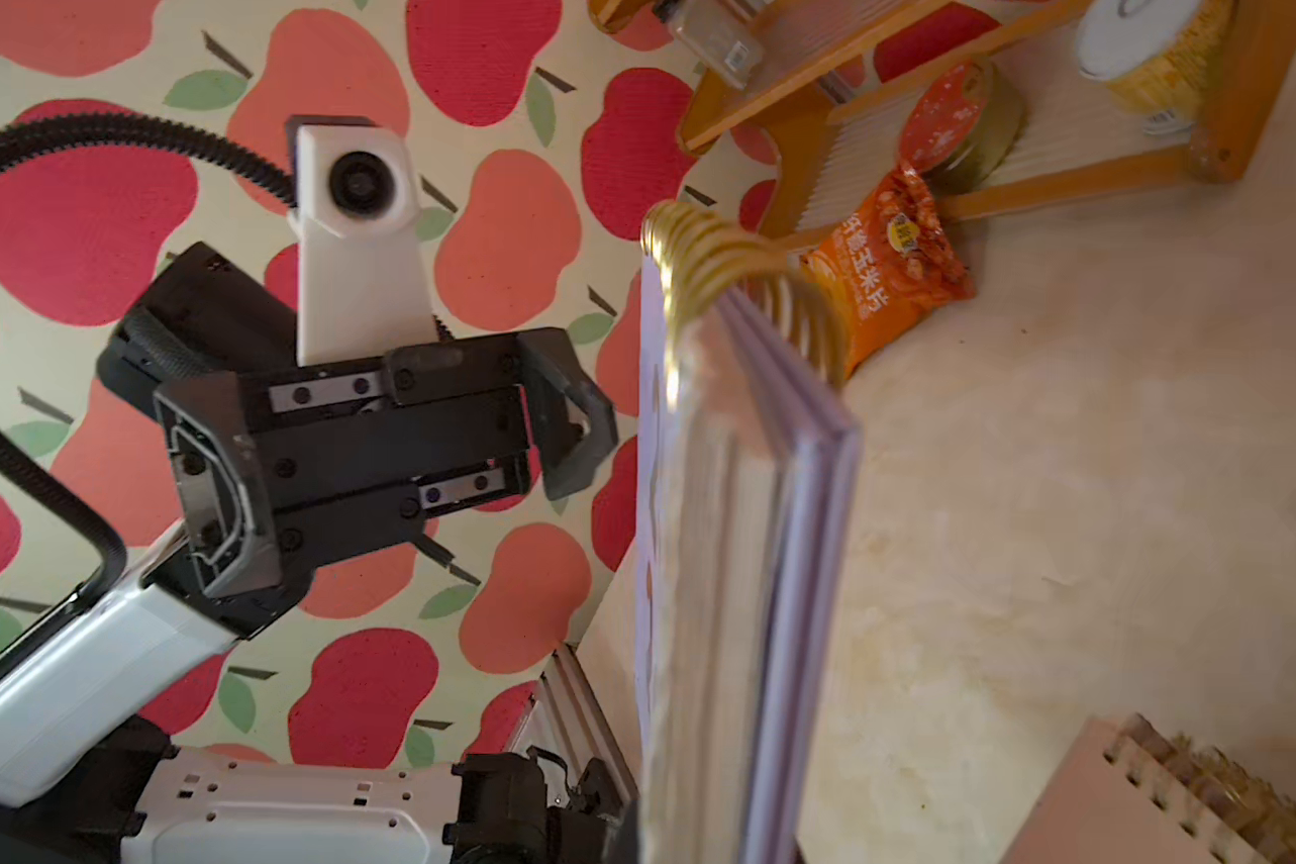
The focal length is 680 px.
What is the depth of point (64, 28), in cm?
58.1
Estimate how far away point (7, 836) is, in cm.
34.9
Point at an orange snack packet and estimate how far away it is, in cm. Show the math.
Position in the image: (888, 269)
Endpoints: (849, 218), (915, 324)
Apparent size = sqrt((915 - 849)^2 + (324 - 218)^2) = 125 px
Physical size ≈ 10.1 cm
Depth = focal length * physical size / apparent size = 680 * 10.1 / 125 = 54.9 cm
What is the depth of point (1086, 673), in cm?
32.9
